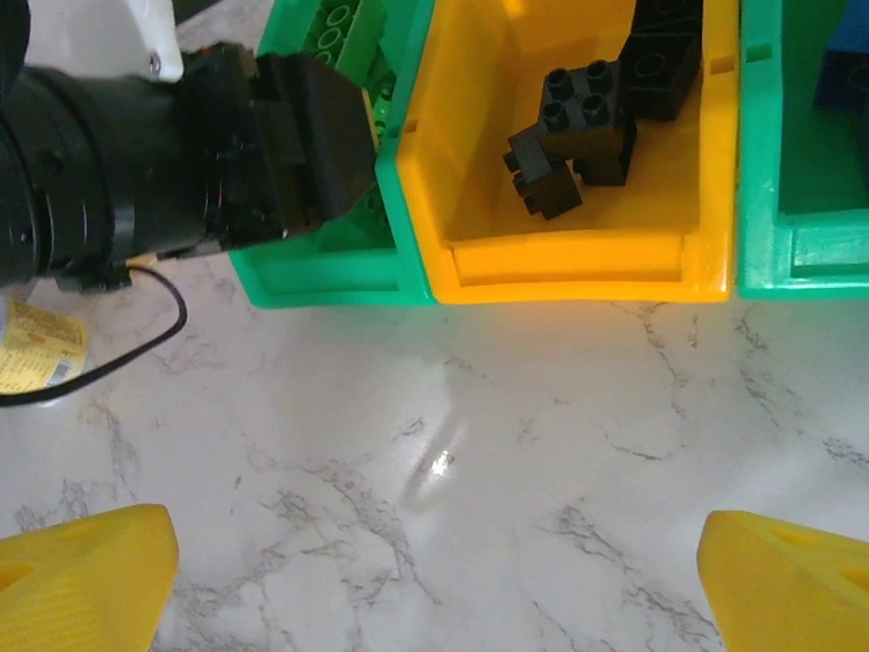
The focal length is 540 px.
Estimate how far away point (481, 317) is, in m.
0.27
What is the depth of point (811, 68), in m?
0.23
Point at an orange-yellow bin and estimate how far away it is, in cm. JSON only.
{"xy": [653, 238], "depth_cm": 18.8}
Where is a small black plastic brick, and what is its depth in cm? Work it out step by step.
Location: (659, 61)
Opposite edges: (660, 35), (660, 120)
Size in the image = 120 - 35 = 85 px
Physical size ≈ 3.7 cm
Distance = focal length × physical size / size in the image = 540 × 3.7 / 85 = 23.5 cm
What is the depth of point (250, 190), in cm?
17.4
